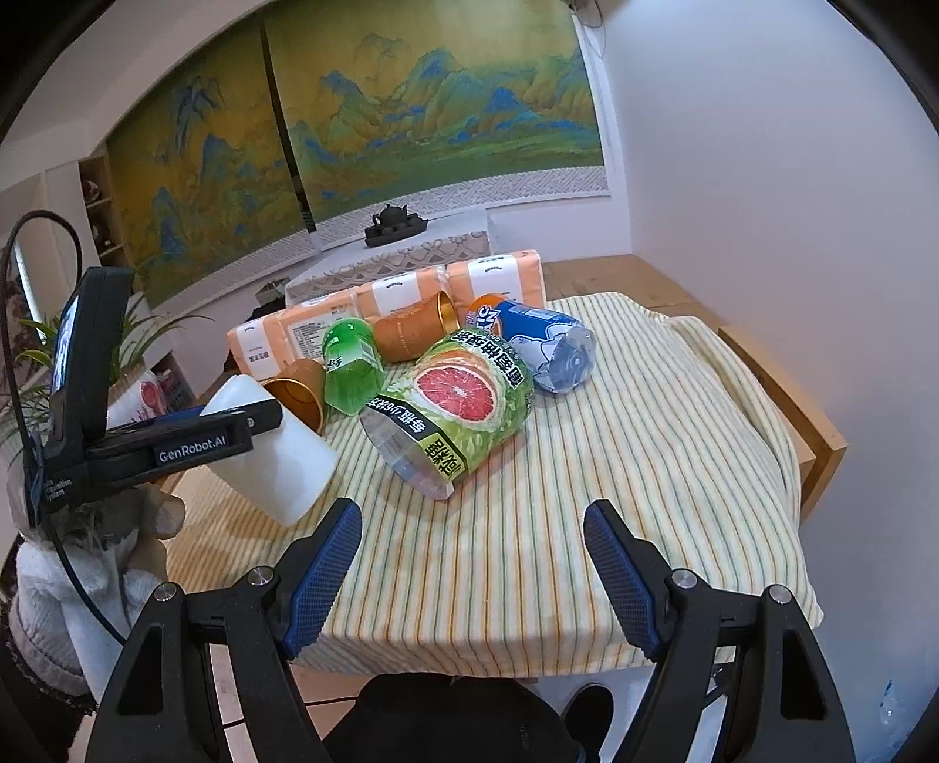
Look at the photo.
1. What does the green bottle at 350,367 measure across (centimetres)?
5.7 cm.
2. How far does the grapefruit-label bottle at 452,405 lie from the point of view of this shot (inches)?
8.4 in.
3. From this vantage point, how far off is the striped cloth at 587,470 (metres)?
0.240 m.
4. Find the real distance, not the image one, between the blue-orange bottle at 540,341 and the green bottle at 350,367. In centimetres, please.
17.4 cm.
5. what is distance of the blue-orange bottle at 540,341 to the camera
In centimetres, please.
28.5 cm.
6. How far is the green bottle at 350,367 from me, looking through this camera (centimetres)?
32.4 cm.
